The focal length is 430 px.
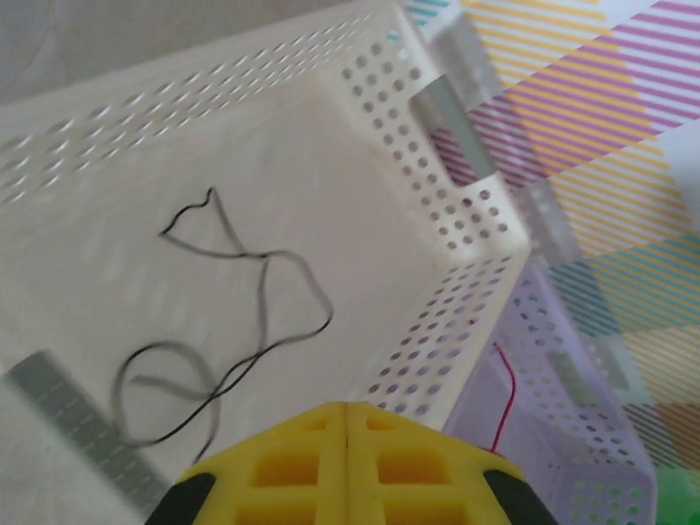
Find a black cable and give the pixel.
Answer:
(261, 353)

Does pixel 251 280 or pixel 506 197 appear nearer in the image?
pixel 251 280

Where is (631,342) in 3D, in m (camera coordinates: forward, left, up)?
(0.420, -0.284, -0.078)

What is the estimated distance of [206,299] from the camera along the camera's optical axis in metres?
0.23

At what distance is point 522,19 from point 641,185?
0.550 ft

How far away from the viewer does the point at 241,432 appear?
23.0cm

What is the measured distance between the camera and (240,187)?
0.27 metres

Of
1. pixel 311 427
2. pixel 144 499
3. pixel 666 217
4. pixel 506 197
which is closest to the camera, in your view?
pixel 311 427

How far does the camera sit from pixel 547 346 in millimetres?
361

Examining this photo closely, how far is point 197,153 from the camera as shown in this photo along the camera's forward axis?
25.1 centimetres

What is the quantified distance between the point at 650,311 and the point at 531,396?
0.446 feet

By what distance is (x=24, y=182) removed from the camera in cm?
16.4

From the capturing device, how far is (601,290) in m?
0.41

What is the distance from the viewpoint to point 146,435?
20.2 centimetres

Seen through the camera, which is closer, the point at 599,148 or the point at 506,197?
the point at 506,197

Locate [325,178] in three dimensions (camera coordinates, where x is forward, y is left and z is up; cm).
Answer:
(31.3, 1.3, 6.2)

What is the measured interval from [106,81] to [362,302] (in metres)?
0.21

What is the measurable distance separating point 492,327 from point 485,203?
10.7 centimetres
